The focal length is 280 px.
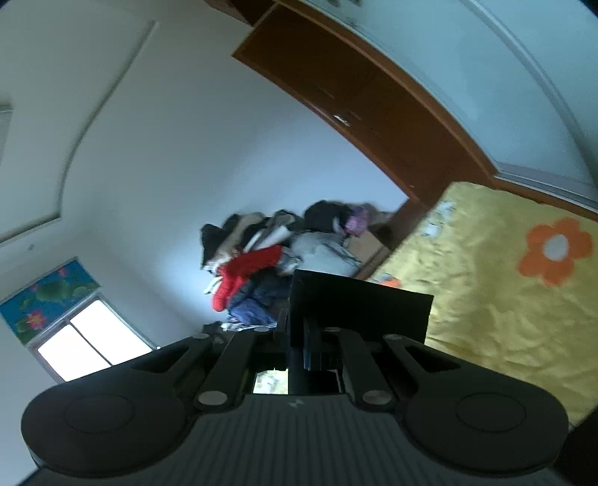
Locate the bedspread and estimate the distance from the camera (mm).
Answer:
[504,299], 229 mm

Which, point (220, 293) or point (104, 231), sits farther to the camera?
point (104, 231)

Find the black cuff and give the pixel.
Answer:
(358, 310)

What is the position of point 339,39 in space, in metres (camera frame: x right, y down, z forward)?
(0.342, -1.675, 1.752)

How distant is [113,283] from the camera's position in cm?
269.6

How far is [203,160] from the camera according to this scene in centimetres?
233.9

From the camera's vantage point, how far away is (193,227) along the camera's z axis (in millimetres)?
2587

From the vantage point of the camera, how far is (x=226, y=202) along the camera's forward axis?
2.456 m

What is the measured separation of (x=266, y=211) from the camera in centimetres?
243.3

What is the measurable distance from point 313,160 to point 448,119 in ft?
4.381

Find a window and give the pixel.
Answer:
[89,340]

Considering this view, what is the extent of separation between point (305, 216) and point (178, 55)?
76.73 inches

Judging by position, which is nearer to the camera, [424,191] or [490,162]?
[490,162]

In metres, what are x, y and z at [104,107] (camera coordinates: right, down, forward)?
(-1.857, -1.378, 1.969)

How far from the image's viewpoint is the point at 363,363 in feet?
0.235

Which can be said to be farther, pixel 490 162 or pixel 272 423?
pixel 490 162

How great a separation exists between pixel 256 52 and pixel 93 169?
202.3 centimetres

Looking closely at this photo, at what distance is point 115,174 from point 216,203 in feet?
4.018

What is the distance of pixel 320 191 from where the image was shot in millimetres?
2301

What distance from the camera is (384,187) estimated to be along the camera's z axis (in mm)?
2201
